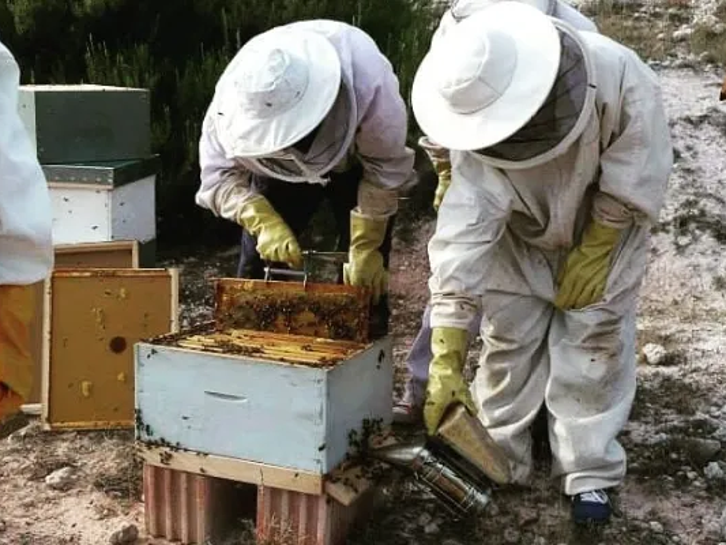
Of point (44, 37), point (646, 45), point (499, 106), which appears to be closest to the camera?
point (499, 106)

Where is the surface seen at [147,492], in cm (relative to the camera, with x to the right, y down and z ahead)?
(-57, 58, 270)

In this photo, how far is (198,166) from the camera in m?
5.51

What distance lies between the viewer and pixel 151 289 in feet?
11.2

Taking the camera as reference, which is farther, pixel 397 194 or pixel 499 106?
pixel 397 194

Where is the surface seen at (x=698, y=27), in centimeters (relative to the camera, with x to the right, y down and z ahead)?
(223, -163, 692)

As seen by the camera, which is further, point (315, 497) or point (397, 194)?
point (397, 194)

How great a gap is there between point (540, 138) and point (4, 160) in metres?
1.27

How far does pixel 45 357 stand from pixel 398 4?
365 cm

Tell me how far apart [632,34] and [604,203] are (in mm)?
4555

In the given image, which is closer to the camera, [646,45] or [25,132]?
[25,132]

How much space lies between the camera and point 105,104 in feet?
12.6

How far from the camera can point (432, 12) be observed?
713 centimetres

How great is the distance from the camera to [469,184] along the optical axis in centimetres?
274

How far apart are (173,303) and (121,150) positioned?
0.76m

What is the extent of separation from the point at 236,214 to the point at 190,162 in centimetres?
222

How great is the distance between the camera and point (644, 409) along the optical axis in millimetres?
3669

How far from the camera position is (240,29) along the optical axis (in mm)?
5790

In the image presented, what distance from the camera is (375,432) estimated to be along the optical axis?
2.75 metres

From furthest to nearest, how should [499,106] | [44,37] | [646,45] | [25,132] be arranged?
1. [646,45]
2. [44,37]
3. [499,106]
4. [25,132]

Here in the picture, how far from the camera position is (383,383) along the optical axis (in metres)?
2.80

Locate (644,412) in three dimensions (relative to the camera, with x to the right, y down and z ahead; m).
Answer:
(0.99, 0.49, 3.65)

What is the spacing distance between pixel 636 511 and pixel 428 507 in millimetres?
602
